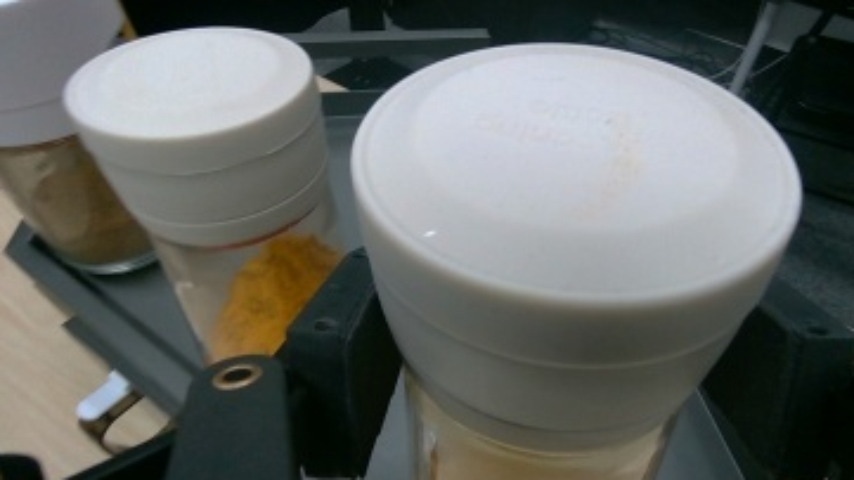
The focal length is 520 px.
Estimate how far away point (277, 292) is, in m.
0.153
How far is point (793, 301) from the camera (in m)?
0.077
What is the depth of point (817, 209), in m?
1.548
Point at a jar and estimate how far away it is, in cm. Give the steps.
Position in the image: (192, 105)
Edges: (146, 226), (323, 125)
Apparent size = sqrt((323 - 146)^2 + (226 - 125)^2) = 204 px
Actual size ≈ 5.1 cm
Distance from the camera = focal length * actual size / apparent size = 520 * 5.1 / 204 = 13.0 cm
